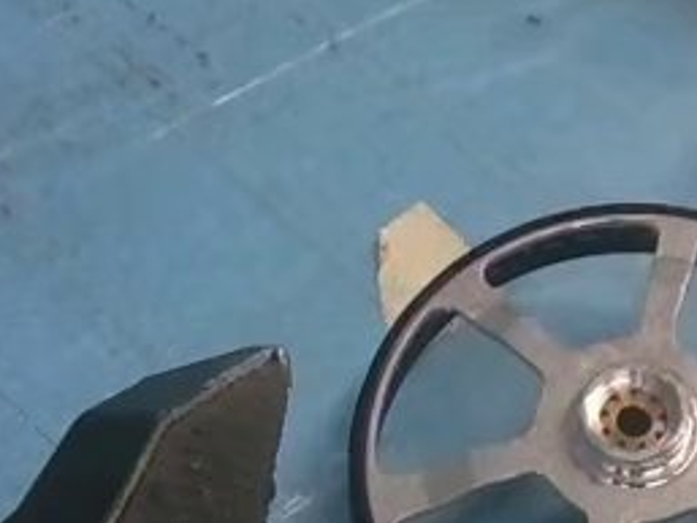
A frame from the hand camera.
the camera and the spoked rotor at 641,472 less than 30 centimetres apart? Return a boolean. true
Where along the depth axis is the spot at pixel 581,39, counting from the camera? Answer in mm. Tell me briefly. The depth of the spot at pixel 581,39 is 246 millimetres.
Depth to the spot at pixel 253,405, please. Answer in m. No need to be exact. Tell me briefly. In camera coordinates, the spot at pixel 253,405 has a depth of 0.10 metres.
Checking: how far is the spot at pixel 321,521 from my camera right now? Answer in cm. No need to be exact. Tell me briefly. The spot at pixel 321,521 sits 17 centimetres from the camera.
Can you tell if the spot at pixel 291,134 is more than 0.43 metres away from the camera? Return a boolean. false
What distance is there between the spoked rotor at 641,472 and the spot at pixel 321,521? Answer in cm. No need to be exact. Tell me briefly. The distance from the spoked rotor at 641,472 to the spot at pixel 321,521 is 5 centimetres.
